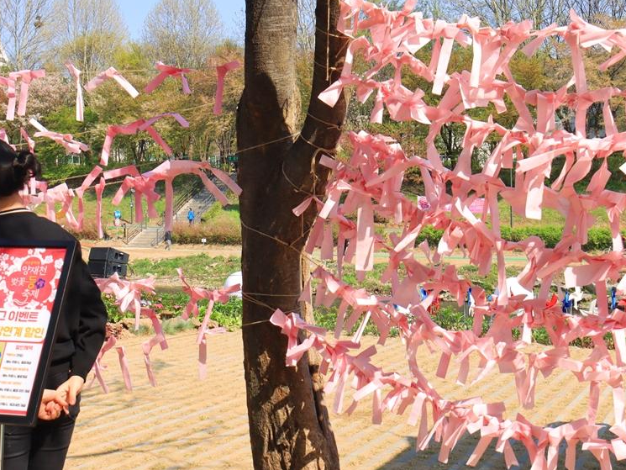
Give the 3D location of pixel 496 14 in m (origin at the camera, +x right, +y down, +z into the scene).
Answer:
(7.11, -8.54, 32.87)

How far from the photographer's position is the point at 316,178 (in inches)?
115

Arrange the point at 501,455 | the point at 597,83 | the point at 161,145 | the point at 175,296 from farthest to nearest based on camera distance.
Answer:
the point at 597,83, the point at 175,296, the point at 501,455, the point at 161,145

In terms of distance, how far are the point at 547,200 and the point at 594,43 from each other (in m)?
0.45

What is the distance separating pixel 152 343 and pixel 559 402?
4.99m

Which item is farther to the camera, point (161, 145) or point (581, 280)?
point (161, 145)

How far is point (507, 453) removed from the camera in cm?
265

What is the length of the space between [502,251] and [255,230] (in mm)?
1020

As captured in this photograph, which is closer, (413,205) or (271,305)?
(413,205)

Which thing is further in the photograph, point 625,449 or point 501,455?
point 501,455

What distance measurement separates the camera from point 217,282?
60.7ft

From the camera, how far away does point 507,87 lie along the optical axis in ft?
7.96

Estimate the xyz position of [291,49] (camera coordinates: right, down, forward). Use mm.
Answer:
(-76, -684, 3161)

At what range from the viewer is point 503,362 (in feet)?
8.18

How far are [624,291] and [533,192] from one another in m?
0.37

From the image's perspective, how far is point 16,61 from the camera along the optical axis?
35318 mm

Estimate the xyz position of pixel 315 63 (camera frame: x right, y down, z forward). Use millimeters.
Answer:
(10, -574, 2869)

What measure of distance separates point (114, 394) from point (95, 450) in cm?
182

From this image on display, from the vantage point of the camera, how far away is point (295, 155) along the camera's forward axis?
2.91 m

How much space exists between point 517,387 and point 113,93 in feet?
93.1

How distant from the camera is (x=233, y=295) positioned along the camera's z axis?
3517 mm

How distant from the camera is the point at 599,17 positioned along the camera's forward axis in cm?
3097

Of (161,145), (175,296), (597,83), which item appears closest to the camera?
(161,145)
